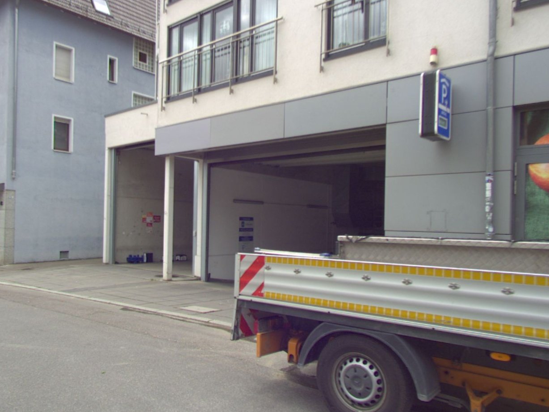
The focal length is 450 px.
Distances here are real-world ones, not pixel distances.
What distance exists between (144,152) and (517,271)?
56.6 feet

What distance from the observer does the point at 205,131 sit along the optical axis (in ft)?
37.7

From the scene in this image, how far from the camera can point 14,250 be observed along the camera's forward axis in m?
16.8

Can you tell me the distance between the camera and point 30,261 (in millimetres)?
17267

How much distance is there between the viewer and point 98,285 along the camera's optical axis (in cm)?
1158

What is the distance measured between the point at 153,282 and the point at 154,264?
6.07m

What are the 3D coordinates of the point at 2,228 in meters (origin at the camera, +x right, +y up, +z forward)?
(-10.90, -0.87, 16.57)

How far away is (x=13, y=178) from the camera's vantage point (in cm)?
1676

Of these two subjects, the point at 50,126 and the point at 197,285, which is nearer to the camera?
the point at 197,285

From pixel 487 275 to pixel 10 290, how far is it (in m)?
11.3

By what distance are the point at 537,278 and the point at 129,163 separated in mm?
16881

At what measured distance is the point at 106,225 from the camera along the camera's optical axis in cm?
2024

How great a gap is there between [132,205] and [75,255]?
3874 mm

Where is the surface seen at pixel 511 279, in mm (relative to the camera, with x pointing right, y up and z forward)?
(1434, -442, 2946)

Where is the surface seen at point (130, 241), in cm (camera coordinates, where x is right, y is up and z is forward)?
(-597, -144, 1777)

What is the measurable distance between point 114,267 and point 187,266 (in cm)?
298

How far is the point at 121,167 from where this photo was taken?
1747 cm

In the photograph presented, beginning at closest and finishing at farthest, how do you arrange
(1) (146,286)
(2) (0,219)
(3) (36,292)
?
1. (3) (36,292)
2. (1) (146,286)
3. (2) (0,219)

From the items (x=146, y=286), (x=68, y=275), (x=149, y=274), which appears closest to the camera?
(x=146, y=286)

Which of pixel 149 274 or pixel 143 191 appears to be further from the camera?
pixel 143 191

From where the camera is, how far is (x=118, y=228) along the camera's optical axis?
682 inches

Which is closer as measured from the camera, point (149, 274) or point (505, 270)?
point (505, 270)

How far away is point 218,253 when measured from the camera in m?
14.2
